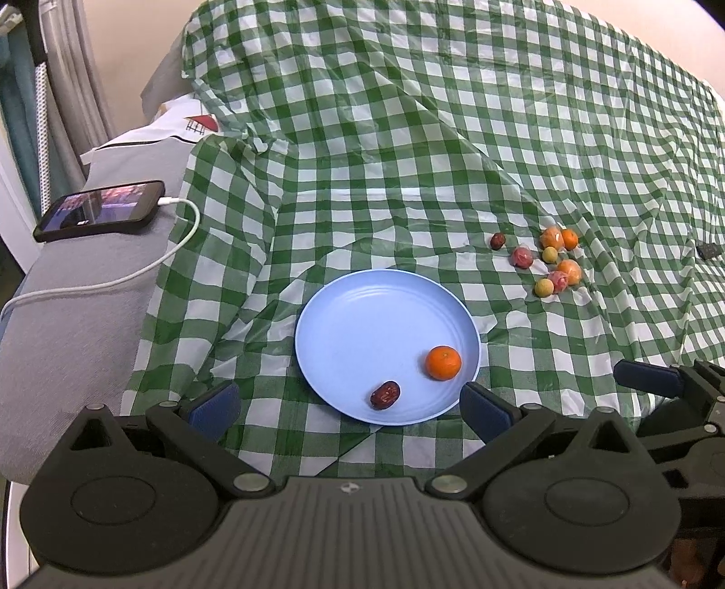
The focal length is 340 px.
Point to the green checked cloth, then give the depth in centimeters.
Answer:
[408, 158], 55.7 centimeters

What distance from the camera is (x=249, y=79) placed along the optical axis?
1.675 feet

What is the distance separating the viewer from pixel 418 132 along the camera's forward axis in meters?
0.527

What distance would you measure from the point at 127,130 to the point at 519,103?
1.024 m

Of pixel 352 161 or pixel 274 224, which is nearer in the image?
pixel 274 224

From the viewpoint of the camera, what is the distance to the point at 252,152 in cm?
50.8

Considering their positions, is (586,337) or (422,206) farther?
(422,206)

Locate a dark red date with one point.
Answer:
(385, 394)

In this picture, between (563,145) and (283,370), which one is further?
(563,145)

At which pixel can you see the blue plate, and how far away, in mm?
(362, 317), 386 mm

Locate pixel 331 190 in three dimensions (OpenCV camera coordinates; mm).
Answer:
(-35, -195, 563)

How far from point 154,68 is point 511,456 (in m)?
1.014

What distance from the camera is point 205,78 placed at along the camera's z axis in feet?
1.608

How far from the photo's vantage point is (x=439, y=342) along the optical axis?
1.197 ft

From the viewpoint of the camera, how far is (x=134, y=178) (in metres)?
0.334

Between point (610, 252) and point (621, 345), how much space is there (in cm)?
18.3

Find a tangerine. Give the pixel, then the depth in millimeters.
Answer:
(443, 362), 328 millimeters

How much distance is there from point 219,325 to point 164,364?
2.72 inches

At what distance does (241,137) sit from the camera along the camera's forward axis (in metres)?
0.414

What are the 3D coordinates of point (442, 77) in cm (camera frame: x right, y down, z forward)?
(17.0, -42.5, 51.7)

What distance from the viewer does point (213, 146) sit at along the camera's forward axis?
1.329 ft
